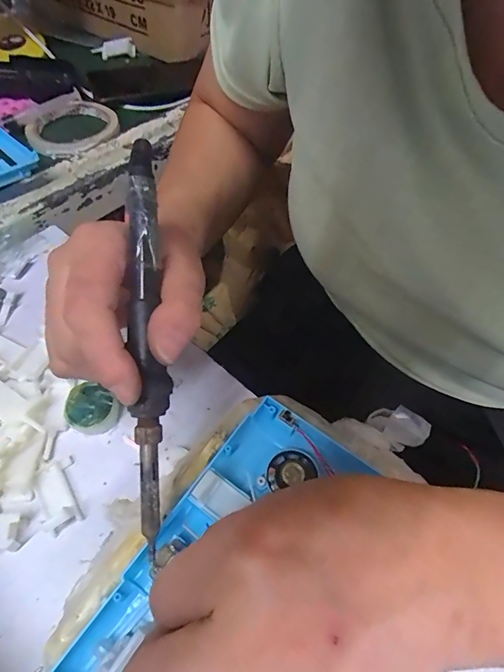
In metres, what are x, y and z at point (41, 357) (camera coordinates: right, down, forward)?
(-0.153, 0.015, 0.296)

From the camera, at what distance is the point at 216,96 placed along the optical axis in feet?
1.178

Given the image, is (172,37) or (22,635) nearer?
(22,635)

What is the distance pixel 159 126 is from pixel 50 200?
15.4cm

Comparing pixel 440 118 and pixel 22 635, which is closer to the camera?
pixel 440 118

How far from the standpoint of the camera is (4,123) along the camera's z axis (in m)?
0.425

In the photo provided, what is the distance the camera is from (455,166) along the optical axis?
189 mm

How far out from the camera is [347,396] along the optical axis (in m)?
0.380

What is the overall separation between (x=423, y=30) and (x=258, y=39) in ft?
0.362

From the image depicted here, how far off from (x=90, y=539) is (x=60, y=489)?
36mm

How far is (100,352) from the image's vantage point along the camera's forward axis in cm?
17.0

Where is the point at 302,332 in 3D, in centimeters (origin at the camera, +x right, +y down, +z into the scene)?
(4.9, -0.3, 39.0)

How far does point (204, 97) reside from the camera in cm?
36.3

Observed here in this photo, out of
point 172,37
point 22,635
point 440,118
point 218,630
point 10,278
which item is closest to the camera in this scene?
point 218,630

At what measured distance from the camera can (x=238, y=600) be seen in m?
0.121

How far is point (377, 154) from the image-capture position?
0.202 m

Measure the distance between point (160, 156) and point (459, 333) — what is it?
36.1 cm

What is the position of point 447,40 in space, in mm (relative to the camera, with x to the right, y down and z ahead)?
(85, -128, 177)

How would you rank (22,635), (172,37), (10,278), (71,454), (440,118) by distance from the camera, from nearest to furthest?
(440,118) < (22,635) < (71,454) < (10,278) < (172,37)

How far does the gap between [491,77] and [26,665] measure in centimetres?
34.5

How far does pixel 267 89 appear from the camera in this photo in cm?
27.9

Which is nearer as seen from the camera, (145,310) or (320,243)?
(145,310)

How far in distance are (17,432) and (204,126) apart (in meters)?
0.281
